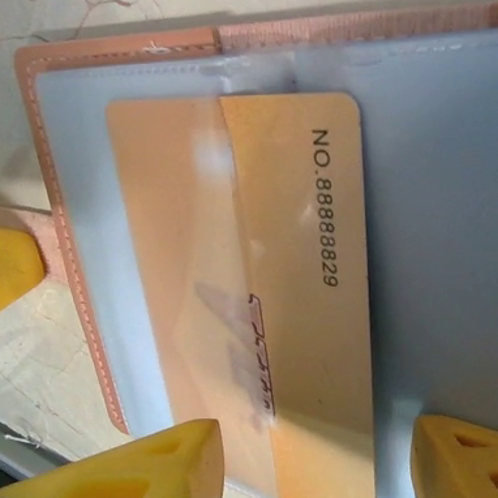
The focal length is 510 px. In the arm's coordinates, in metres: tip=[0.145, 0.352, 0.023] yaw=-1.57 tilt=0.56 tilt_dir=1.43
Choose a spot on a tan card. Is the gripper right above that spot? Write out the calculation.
Tan card: pixel (275, 305)
Going straight down, the gripper lands at: (330, 432)
Offset right in the image ≈ -0.011 m
Offset up in the image ≈ 0.024 m
Image right, in the arm's axes = (cos(yaw), sin(yaw)) = (cos(-1.57), sin(-1.57)) = (0.001, -1.000)
Image up, in the arm's axes = (-sin(yaw), cos(yaw)) = (1.000, 0.001)
Move = offset right · image right + offset up · image up = -0.011 · (0.001, -1.000) + 0.024 · (1.000, 0.001) = (0.024, 0.011) m
Goal = tip + move = (0.145, 0.352) + (0.024, 0.011) = (0.169, 0.363) m
Distance to move = √(0.024² + 0.011²) = 0.026 m
Lined up (within 0.02 m)? 0.026 ≥ 0.02, so no
